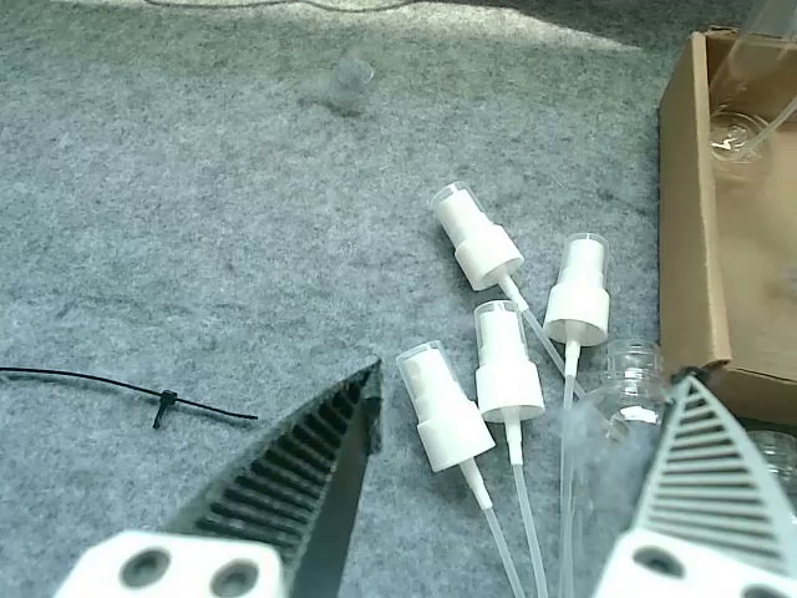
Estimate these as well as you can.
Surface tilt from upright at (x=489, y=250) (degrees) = 73
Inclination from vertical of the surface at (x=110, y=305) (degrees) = 90
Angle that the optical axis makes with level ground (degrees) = 64
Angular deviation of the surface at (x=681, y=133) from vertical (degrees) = 3
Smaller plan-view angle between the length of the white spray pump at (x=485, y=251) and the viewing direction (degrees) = 30
